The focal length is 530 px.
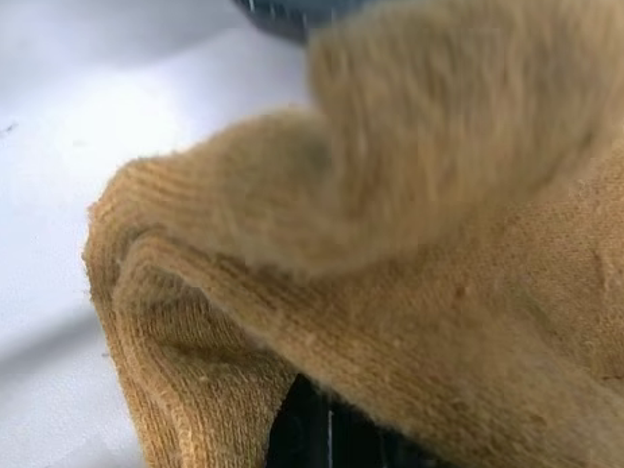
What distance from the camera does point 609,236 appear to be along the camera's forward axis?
0.089 metres

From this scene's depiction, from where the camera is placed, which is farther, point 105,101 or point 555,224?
point 105,101

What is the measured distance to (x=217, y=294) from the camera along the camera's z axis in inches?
2.77

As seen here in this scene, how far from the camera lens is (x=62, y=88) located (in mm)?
133

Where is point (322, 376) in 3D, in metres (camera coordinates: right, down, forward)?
(0.001, 0.018, 0.064)

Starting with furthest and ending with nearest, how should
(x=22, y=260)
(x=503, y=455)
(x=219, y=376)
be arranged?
(x=22, y=260) → (x=219, y=376) → (x=503, y=455)

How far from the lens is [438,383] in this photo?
2.23 inches

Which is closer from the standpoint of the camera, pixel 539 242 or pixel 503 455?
pixel 503 455

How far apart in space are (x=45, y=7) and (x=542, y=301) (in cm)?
14.4

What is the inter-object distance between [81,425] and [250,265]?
0.180ft

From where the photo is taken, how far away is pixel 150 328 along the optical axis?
0.077 m

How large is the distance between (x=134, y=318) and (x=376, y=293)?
0.118 feet

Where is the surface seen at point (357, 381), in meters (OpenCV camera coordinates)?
(0.005, 0.017, 0.061)

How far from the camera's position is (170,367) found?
7.5 cm

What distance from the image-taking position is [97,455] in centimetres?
9.5

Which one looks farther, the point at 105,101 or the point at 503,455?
the point at 105,101

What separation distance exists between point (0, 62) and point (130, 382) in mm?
101

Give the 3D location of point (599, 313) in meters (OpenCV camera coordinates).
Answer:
(0.046, 0.013, 0.082)

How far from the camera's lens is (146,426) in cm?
8.1

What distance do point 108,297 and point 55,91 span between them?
0.076 m

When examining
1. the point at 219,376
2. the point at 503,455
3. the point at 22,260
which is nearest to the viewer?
the point at 503,455

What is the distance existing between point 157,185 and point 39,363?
0.186 ft

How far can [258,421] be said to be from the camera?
72mm
